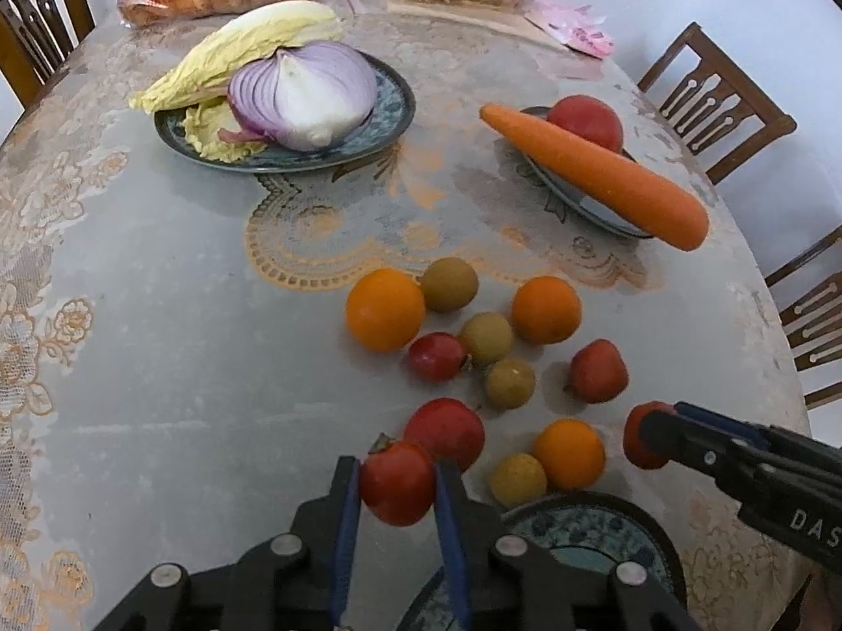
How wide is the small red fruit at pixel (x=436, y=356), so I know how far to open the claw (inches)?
0.9in wide.
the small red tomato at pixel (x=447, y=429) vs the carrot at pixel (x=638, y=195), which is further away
My answer is the carrot.
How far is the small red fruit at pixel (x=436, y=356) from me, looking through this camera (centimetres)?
The camera is 16.9cm from the small red fruit at pixel (x=436, y=356).
